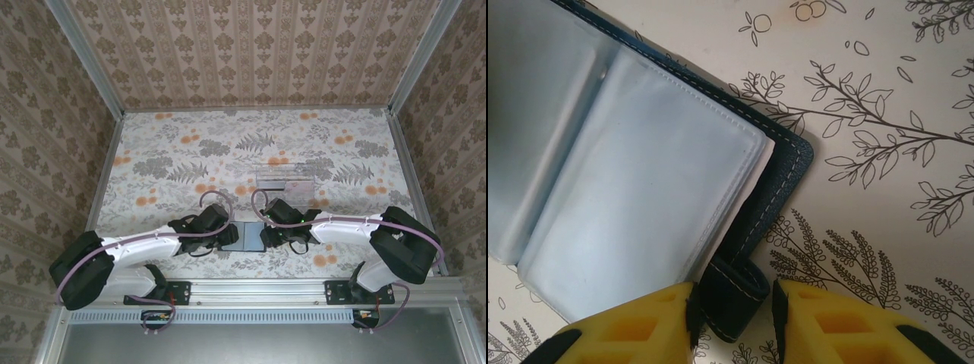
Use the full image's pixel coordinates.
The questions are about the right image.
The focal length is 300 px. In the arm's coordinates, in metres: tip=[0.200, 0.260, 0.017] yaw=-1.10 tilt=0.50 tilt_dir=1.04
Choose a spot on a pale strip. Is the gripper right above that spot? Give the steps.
Pale strip: at (741, 197)
Spot straight below the gripper: (737, 294)
Error right in the picture ≈ 0.003 m
Error up in the picture ≈ 0.031 m
Picture right, in the arm's axes = (cos(yaw), sin(yaw)) = (cos(-1.10), sin(-1.10)) = (0.454, -0.891)
Picture up, in the arm's axes = (-sin(yaw), cos(yaw)) = (0.891, 0.454)
Move = error right × picture right + error up × picture up = 0.003 × (0.454, -0.891) + 0.031 × (0.891, 0.454) = (0.029, 0.011) m
Target = tip + move = (0.200, 0.260) + (0.029, 0.011) = (0.229, 0.271) m
Length of the move = √(0.029² + 0.011²) = 0.031 m
Lined up (within 0.02 m)? 0.031 ≥ 0.02, so no
